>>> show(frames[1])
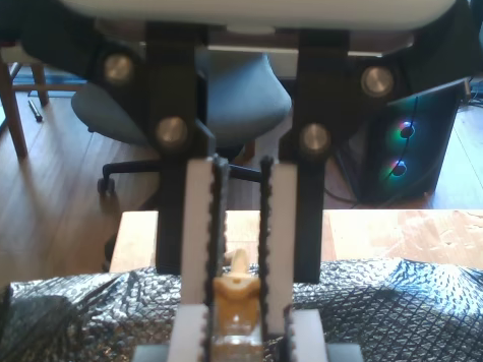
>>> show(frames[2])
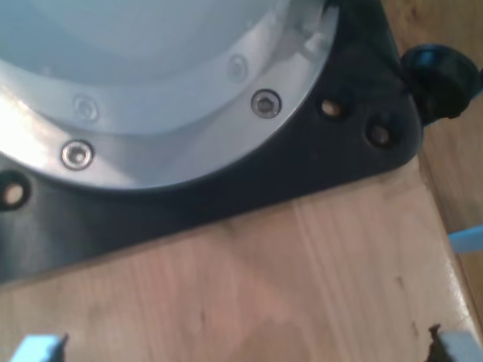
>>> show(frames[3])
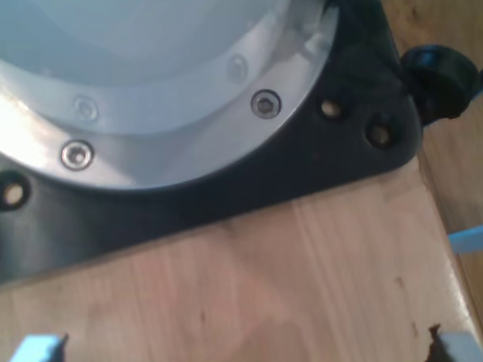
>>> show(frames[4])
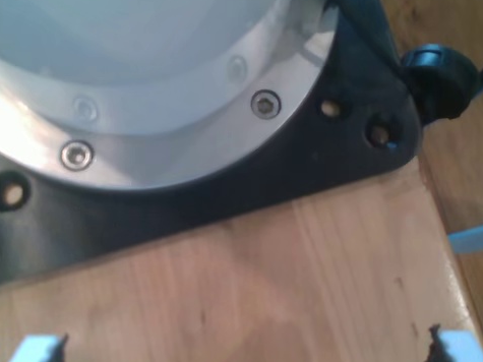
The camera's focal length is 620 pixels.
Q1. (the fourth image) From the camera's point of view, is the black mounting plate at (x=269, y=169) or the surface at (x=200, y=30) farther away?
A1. the black mounting plate at (x=269, y=169)

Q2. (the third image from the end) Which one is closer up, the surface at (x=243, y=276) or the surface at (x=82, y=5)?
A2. the surface at (x=82, y=5)

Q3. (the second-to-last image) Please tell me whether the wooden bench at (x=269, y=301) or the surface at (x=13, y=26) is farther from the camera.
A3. the wooden bench at (x=269, y=301)

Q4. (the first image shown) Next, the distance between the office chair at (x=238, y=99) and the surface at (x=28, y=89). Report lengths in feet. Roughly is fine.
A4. 3 ft

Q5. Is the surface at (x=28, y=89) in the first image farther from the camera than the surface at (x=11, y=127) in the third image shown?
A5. yes

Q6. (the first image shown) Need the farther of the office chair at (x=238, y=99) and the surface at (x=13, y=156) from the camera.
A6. the surface at (x=13, y=156)

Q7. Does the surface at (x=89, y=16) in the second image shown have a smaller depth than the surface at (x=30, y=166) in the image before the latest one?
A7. yes

